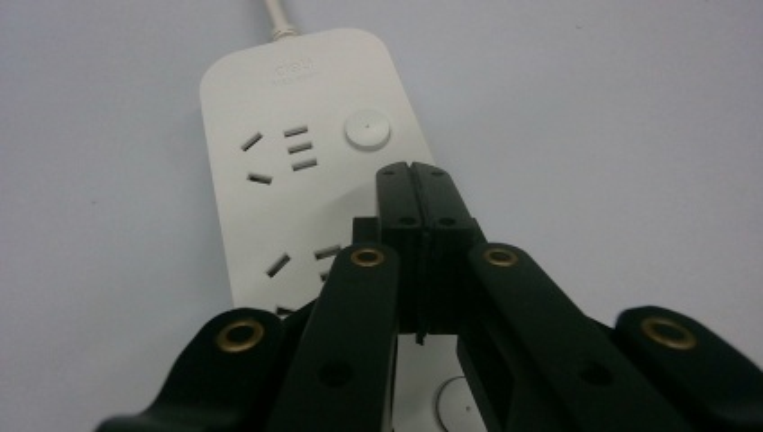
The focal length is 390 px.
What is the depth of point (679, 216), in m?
0.149
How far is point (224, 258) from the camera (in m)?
0.141
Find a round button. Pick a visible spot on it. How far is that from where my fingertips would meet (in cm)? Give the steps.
Where the fingertips would meet: at (417, 238), depth ≈ 11.2 cm
Round button: at (366, 125), depth ≈ 12.3 cm
Forward = object depth − fingertip depth = 12.3 − 11.2 = 1.1 cm
Right of the fingertips ≈ -1.5 cm
Down from the fingertips ≈ -3.5 cm
Total distance = √(forward² + right² + down²) = √(1.1² + (-1.5)² + (-3.5)²) = 4.0 cm
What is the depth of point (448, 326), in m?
0.084
